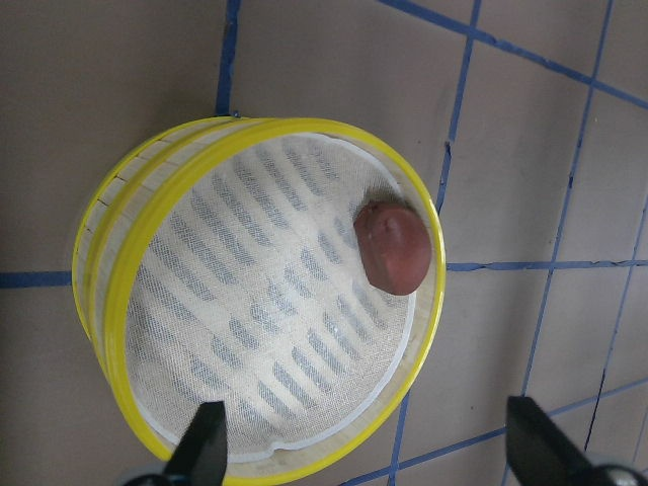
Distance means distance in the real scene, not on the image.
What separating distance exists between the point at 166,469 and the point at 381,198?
0.765 feet

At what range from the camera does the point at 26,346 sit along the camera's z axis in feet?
1.009

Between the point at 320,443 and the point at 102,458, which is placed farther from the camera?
the point at 102,458

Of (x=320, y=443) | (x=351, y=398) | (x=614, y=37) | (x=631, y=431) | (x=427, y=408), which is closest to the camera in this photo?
(x=320, y=443)

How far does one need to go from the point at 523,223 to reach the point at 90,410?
49.8 centimetres

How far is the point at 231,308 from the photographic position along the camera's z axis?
0.286 m

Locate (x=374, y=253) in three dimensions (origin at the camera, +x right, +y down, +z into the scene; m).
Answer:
(0.031, 0.006, 0.305)

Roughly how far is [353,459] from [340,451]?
0.211m

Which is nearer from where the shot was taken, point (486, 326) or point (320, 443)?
point (320, 443)

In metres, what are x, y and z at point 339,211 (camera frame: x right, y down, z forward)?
(0.009, -0.022, 0.312)

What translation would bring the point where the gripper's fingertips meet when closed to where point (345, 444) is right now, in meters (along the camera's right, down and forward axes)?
(0.001, 0.079, 0.159)

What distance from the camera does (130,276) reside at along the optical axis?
209mm

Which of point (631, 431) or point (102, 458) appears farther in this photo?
point (631, 431)

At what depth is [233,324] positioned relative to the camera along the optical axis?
28.9 centimetres

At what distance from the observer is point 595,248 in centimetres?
69.1

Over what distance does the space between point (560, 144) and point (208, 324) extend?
1.648 ft

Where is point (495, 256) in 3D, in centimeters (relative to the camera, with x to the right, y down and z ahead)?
(20.1, 1.4, 55.9)

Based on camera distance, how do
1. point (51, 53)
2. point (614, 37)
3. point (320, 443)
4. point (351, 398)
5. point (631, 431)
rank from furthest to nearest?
1. point (631, 431)
2. point (614, 37)
3. point (351, 398)
4. point (320, 443)
5. point (51, 53)

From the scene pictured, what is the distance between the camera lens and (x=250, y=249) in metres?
0.284

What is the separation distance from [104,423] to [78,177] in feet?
0.596

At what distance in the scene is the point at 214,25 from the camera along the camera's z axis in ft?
1.068

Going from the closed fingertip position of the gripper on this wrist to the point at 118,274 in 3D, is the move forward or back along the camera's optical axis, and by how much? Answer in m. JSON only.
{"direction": "forward", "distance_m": 0.052}

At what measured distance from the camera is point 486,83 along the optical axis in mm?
487

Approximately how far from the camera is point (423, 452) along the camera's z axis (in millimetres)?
570

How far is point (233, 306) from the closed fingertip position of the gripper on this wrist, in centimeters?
14.6

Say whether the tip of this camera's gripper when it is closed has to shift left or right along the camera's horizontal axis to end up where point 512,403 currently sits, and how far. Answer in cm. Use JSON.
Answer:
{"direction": "right", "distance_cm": 4.4}

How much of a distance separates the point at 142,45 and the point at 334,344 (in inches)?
9.44
